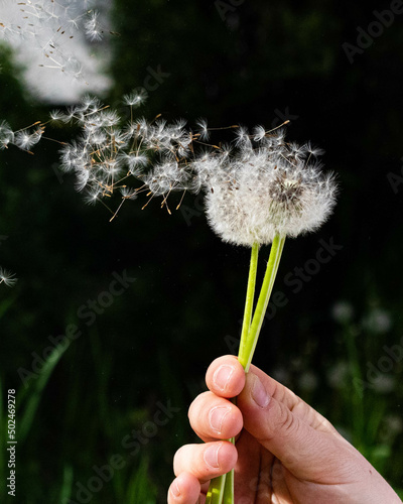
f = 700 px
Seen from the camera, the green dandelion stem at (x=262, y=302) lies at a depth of 28.0cm.
